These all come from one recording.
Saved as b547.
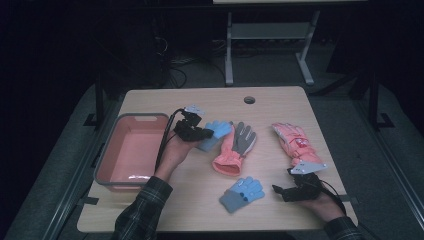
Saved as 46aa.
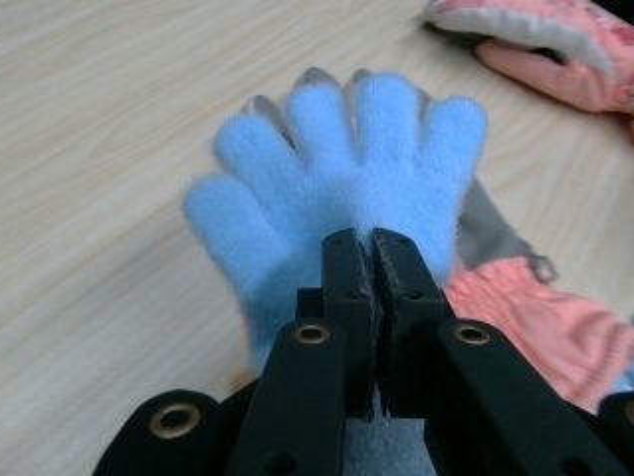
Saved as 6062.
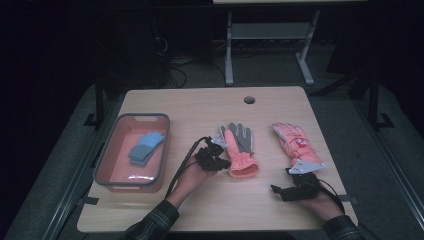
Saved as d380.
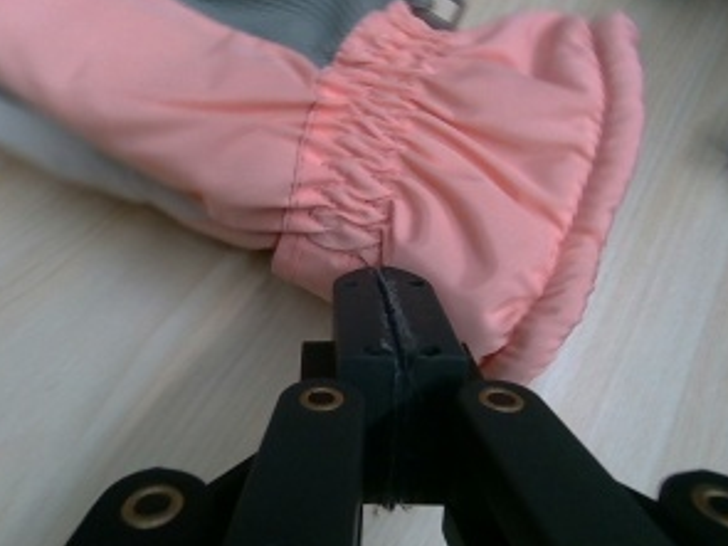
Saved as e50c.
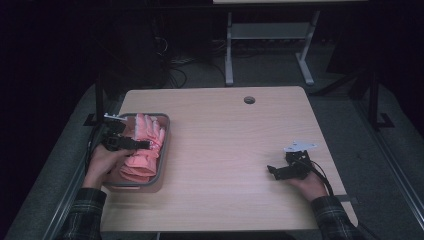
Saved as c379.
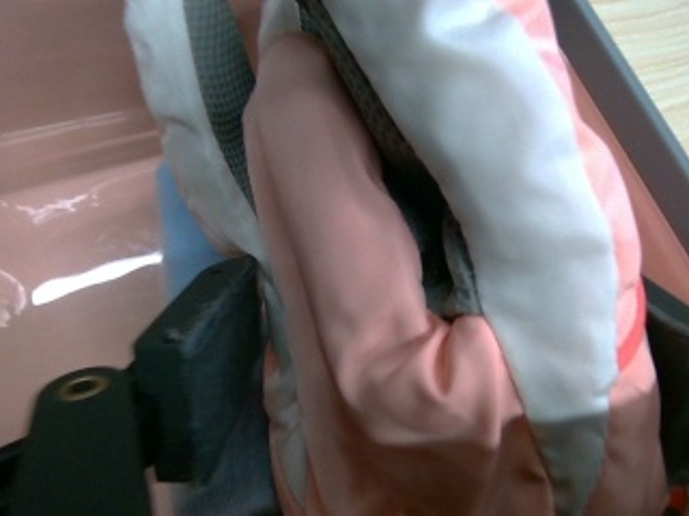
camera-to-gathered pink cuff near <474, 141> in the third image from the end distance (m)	0.125
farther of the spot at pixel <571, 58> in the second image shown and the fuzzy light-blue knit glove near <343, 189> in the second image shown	spot at pixel <571, 58> in the second image shown
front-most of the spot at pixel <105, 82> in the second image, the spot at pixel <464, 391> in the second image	spot at pixel <464, 391> in the second image
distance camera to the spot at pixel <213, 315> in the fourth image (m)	0.131
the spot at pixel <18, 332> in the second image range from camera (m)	0.183
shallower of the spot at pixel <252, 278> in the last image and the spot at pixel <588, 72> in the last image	spot at pixel <252, 278> in the last image
